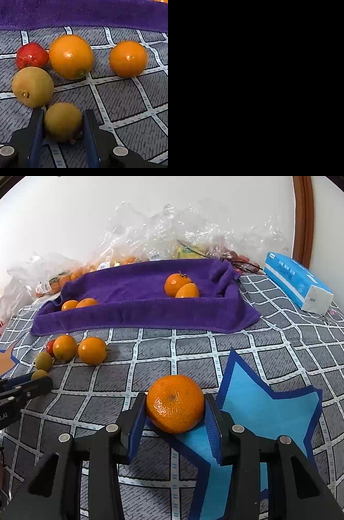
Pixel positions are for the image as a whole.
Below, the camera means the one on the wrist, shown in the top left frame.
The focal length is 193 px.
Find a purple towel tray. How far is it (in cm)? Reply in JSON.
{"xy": [53, 15], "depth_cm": 17.4}
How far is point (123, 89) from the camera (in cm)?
15.1
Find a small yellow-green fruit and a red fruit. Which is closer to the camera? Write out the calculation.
Small yellow-green fruit: at (63, 122), depth: about 10.6 cm
Red fruit: at (32, 55), depth: about 13.5 cm
Compare the depths: 10.6 < 13.5
Closer to the camera: small yellow-green fruit
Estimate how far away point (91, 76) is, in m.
0.154
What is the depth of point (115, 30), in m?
0.198
